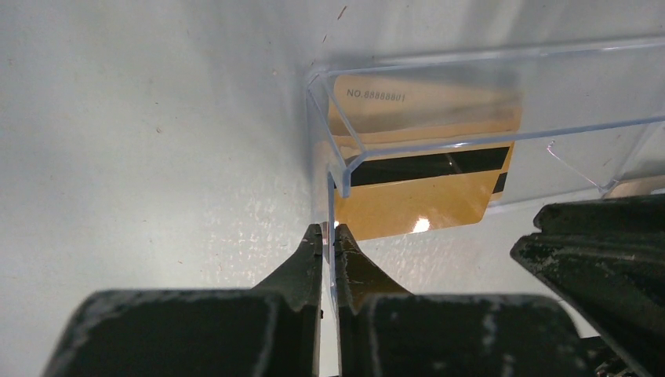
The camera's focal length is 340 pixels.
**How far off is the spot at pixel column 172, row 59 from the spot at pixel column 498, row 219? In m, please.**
My estimate is 0.196 m.

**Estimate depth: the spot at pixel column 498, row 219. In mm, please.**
Around 211 mm.

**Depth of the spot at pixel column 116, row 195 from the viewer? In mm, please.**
It's about 138 mm away.

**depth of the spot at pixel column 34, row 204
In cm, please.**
The camera is 13.1 cm from the spot at pixel column 34, row 204.

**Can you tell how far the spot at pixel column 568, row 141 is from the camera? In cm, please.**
18.4 cm, roughly.

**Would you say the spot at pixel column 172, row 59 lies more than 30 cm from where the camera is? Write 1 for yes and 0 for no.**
0

